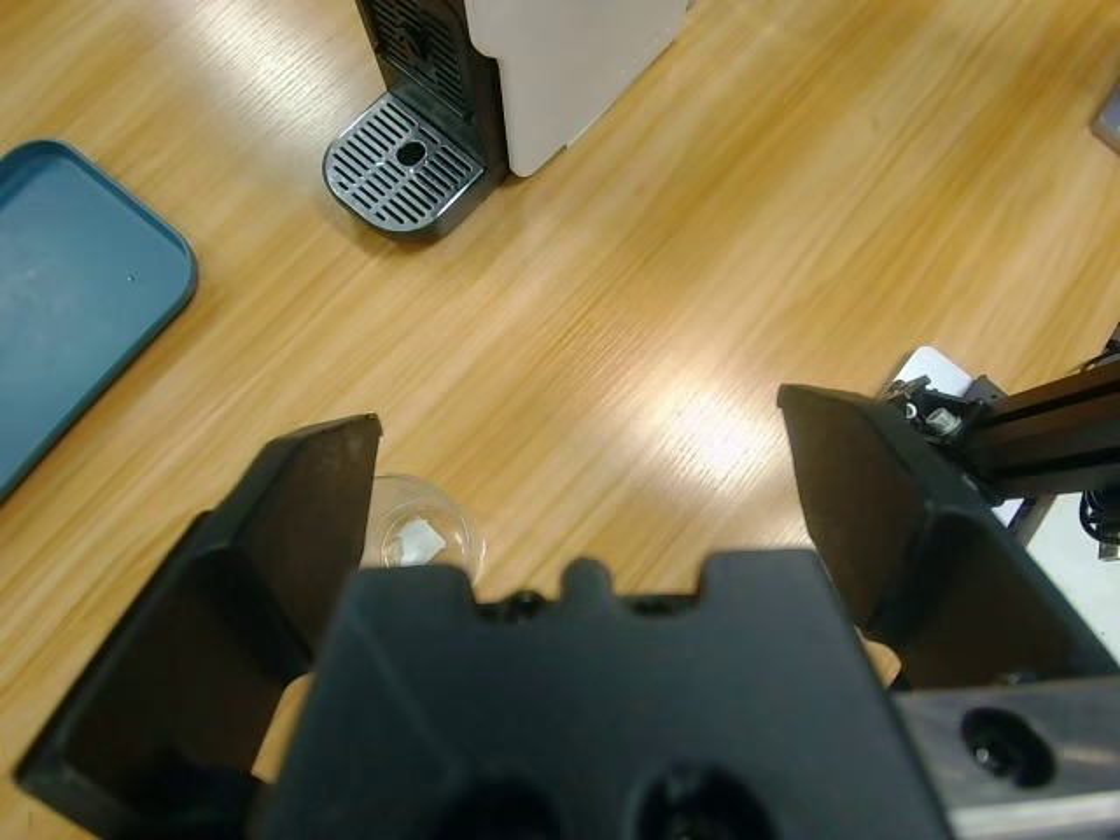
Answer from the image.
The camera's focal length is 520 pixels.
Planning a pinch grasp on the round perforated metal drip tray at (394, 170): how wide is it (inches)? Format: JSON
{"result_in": 3.3}

